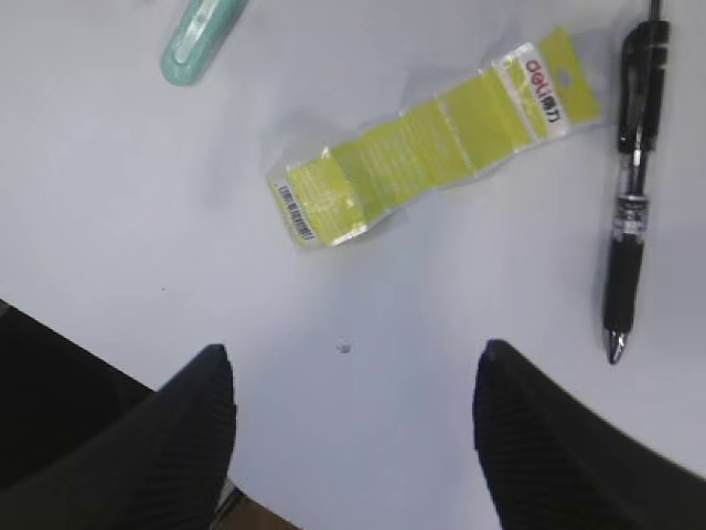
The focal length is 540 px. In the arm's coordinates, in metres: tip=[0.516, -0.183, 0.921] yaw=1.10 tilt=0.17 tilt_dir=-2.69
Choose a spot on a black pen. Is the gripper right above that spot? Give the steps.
Black pen: pixel (629, 210)
Spot straight below the gripper: (381, 218)
Offset right in the image ≈ 0.098 m
Offset up in the image ≈ 0.007 m
Image right, in the arm's axes = (cos(yaw), sin(yaw)) = (cos(1.10), sin(1.10)) = (0.454, 0.891)
Image up, in the arm's axes = (-sin(yaw), cos(yaw)) = (-0.891, 0.454)
Move = offset right × image right + offset up × image up = 0.098 × (0.454, 0.891) + 0.007 × (-0.891, 0.454) = (0.038, 0.090) m
Goal = tip + move = (0.516, -0.183) + (0.038, 0.090) = (0.554, -0.093) m
Length of the move = √(0.038² + 0.090²) = 0.098 m
Lined up (within 0.02 m)? 0.098 ≥ 0.02, so no
